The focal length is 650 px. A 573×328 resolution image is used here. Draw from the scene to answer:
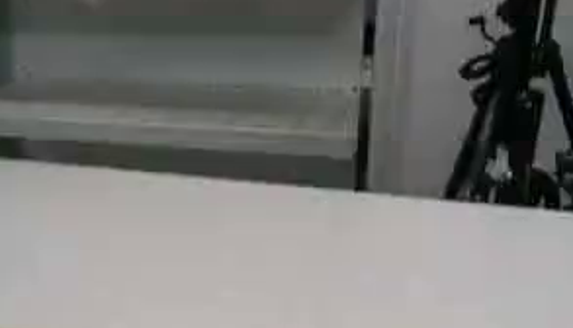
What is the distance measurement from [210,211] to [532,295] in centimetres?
26.5

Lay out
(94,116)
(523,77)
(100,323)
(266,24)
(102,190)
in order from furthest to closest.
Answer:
(266,24) → (94,116) → (523,77) → (102,190) → (100,323)

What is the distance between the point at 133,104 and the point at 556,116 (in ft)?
2.811

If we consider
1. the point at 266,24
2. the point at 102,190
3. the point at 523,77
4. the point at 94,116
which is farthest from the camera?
the point at 266,24

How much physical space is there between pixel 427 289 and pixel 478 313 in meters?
0.040

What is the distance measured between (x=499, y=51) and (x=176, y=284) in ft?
2.824

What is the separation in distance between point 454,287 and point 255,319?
134 mm

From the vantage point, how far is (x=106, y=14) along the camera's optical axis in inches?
59.17

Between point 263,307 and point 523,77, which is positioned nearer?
point 263,307

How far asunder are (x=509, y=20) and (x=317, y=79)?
1.467 feet

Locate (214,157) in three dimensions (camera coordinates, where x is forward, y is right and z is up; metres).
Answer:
(1.494, -0.167, 0.013)

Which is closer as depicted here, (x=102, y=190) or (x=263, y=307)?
(x=263, y=307)

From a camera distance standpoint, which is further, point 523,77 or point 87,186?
point 523,77

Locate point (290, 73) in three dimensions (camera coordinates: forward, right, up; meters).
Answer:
(1.448, 0.007, 0.195)

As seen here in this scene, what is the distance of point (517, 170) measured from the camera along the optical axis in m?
1.039

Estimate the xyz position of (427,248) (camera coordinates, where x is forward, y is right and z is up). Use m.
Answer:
(0.475, 0.103, -0.063)

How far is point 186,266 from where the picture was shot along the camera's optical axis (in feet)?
1.439

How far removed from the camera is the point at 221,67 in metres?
1.478

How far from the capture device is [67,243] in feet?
1.559

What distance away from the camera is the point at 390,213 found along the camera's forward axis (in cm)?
54.5

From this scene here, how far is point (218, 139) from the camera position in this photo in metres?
1.109

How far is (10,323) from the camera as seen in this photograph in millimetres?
361

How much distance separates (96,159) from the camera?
1558 mm
